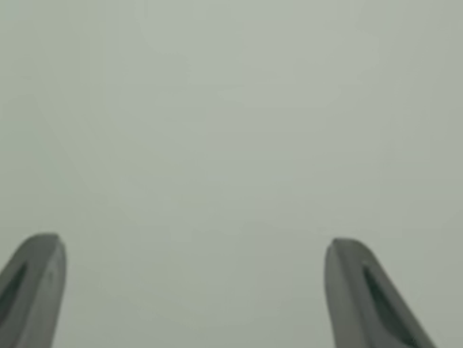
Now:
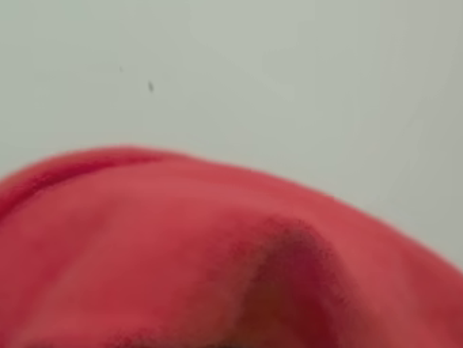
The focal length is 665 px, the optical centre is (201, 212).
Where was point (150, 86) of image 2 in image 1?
out of view
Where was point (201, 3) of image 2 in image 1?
out of view
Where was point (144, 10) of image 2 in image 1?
out of view
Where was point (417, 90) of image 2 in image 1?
out of view
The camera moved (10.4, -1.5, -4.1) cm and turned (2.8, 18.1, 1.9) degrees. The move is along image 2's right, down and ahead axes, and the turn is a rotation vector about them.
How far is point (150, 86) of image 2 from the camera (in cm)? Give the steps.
Match in image 1: out of view, so can't triangulate
Estimated depth ≈ 59.9 cm
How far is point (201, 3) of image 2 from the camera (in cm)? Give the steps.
Match in image 1: out of view, so can't triangulate
Estimated depth ≈ 58.2 cm
